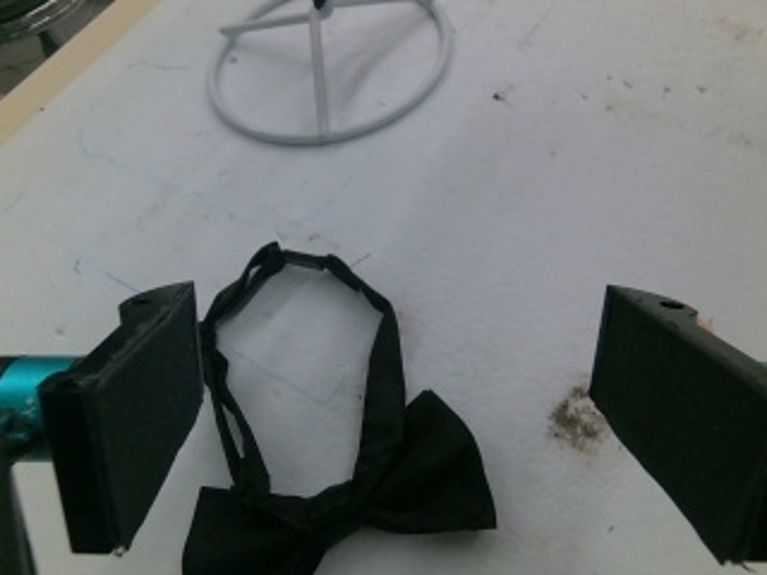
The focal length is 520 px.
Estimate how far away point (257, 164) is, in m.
0.25
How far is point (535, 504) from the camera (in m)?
0.16
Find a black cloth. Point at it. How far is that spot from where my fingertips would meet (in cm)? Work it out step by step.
Where the fingertips would meet: pixel (393, 316), depth ≈ 11.2 cm
Black cloth: pixel (418, 487), depth ≈ 15.8 cm
Forward = object depth - fingertip depth = 15.8 - 11.2 = 4.6 cm
Right of the fingertips ≈ 1.2 cm
Down from the fingertips ≈ 5.5 cm
Straight-line distance = √(forward² + right² + down²) = √(4.6² + 1.2² + 5.5²) = 7.3 cm
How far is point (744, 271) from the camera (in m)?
0.18
